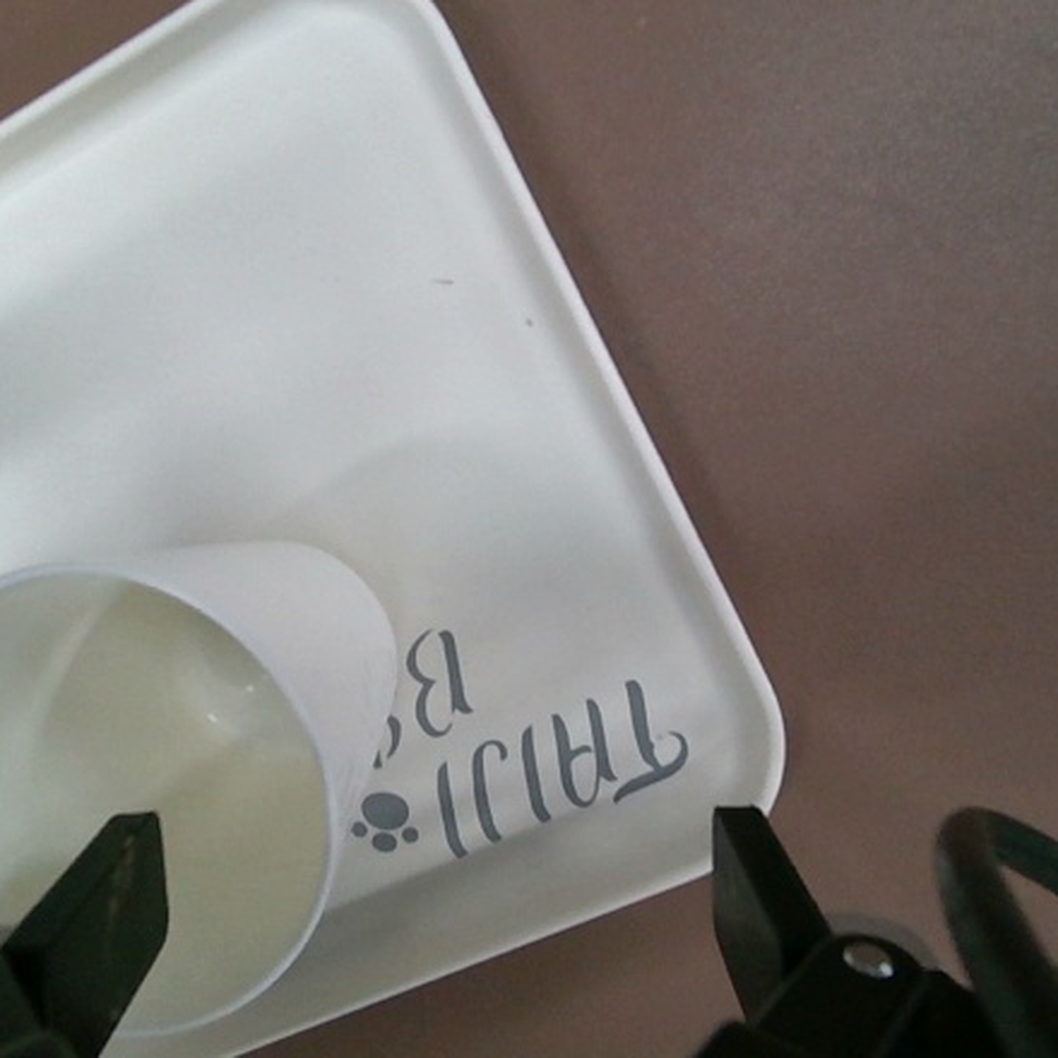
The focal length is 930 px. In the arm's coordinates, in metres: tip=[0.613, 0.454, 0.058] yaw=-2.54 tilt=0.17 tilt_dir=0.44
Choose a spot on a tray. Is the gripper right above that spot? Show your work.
Tray: pixel (244, 289)
Going straight down, the gripper lands at: (490, 717)
Gap right in the picture ≈ -0.057 m
Gap up in the picture ≈ 0.101 m
Picture right, in the arm's axes = (cos(yaw), sin(yaw)) = (cos(-2.54), sin(-2.54)) = (-0.824, -0.566)
Picture up, in the arm's axes = (-sin(yaw), cos(yaw)) = (0.566, -0.824)
Move = gap right · picture right + gap up · picture up = -0.057 · (-0.824, -0.566) + 0.101 · (0.566, -0.824) = (0.104, -0.051) m
New position = tip + move = (0.613, 0.454) + (0.104, -0.051) = (0.717, 0.403) m
Distance to move = √(0.104² + (-0.051)²) = 0.116 m
Lined up (within 0.02 m)? 0.116 ≥ 0.02, so no
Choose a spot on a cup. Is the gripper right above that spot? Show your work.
Cup: pixel (207, 686)
Going straight down, the gripper lands at: (490, 717)
Gap right in the picture ≈ -0.065 m
Gap up in the picture ≈ 0.007 m
Picture right, in the arm's axes = (cos(yaw), sin(yaw)) = (cos(-2.54), sin(-2.54)) = (-0.824, -0.566)
Picture up, in the arm's axes = (-sin(yaw), cos(yaw)) = (0.566, -0.824)
Move = gap right · picture right + gap up · picture up = -0.065 · (-0.824, -0.566) + 0.007 · (0.566, -0.824) = (0.058, 0.031) m
New position = tip + move = (0.613, 0.454) + (0.058, 0.031) = (0.671, 0.485) m
Distance to move = √(0.058² + 0.031²) = 0.066 m
Lined up (within 0.02 m)? 0.066 ≥ 0.02, so no
